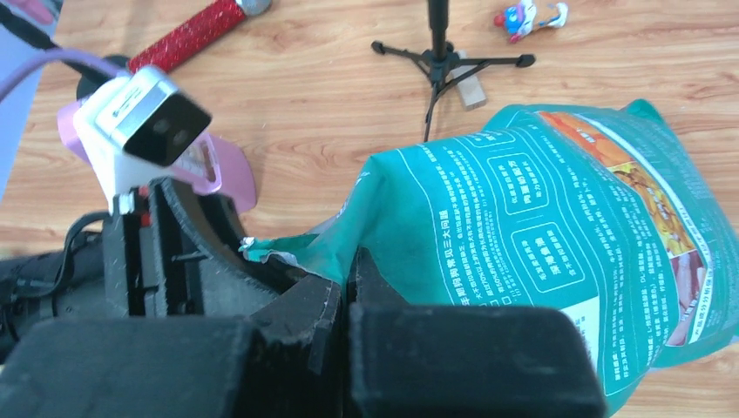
Seen from the camera, the point at [171, 190] lies at a depth of 6.7 in.
Seen from the camera, the point at [374, 268] lies at a depth of 4.6 in.
Seen from the camera, the point at [23, 129] lies at a depth of 23.4 in.
Seen from the camera, the point at [307, 265] lies at a depth of 4.5 in.
